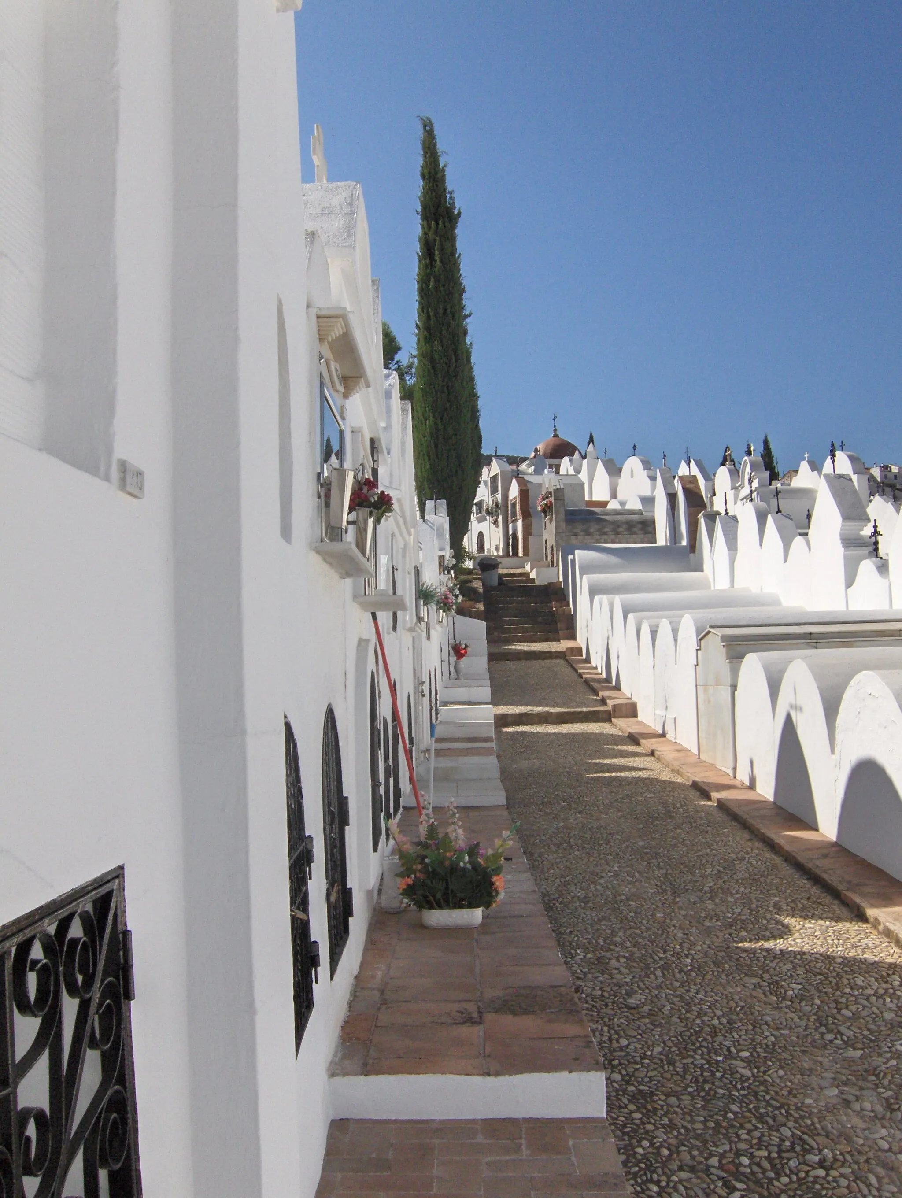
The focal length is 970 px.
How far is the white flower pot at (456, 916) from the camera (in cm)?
617.6
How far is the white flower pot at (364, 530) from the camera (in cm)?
520.7
